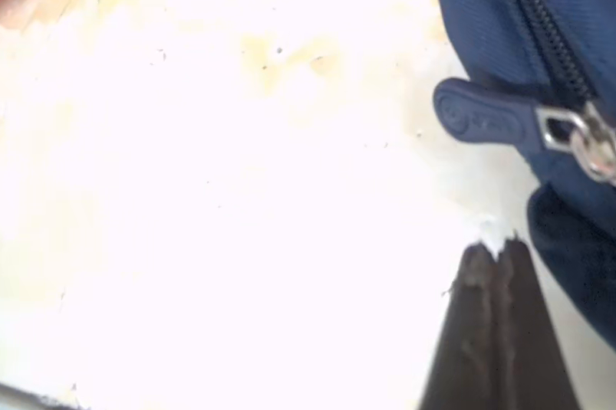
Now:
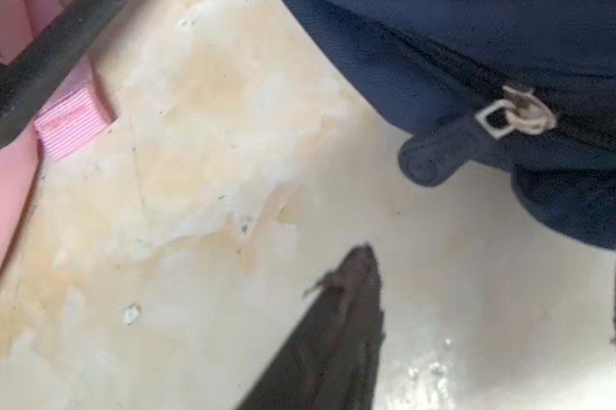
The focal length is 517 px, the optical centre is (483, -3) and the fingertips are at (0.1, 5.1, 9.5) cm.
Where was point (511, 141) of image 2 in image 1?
[560, 161]
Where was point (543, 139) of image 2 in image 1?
[597, 187]
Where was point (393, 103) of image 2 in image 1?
[463, 29]
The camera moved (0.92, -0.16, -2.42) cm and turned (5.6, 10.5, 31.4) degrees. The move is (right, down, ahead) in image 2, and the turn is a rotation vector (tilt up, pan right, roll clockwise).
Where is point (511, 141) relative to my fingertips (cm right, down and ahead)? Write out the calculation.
In image 1: (560, 161)
Lens distortion: small
Without the rotation = (560, 161) rotated by (-5.6, -10.5, -31.4) degrees = (558, 171)
Disparity in x = 558 − 511 = 47 px
Pixels from centre = 558 − 483 = 75 px
Depth = (focal length × move right − pixels from centre × move ahead) ÷ disparity = (517 × 0.92 − 75 × (-2.42)) ÷ 47 = (475.64 − (-181.5)) ÷ 47 = 657.14 ÷ 47 = 14.0 cm
Right of the camera ≈ 0.8 cm
Down from the camera ≈ 3.7 cm
Offset = (right, down, depth) − fingertips = (0.8, 3.7, 14.0) − (0.1, 5.1, 9.5) = (0.7, -1.4, 4.5) cm
Between the fingers? no
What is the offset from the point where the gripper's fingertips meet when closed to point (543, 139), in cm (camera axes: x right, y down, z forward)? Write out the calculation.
In image 1: (597, 187)
Lens distortion: small
Without the rotation = (597, 187) rotated by (-5.6, -10.5, -31.4) degrees = (602, 172)
Disparity in x = 602 − 543 = 59 px
Pixels from centre = 602 − 483 = 119 px
Depth = (focal length × move right − pixels from centre × move ahead) ÷ disparity = (517 × 0.92 − 119 × (-2.42)) ÷ 59 = (475.64 − (-287.98)) ÷ 59 = 763.62 ÷ 59 = 12.9 cm
Right of the camera ≈ 1.5 cm
Down from the camera ≈ 3.3 cm
Offset = (right, down, depth) − fingertips = (1.5, 3.3, 12.9) − (0.1, 5.1, 9.5) = (1.4, -1.8, 3.4) cm
Between the fingers? no
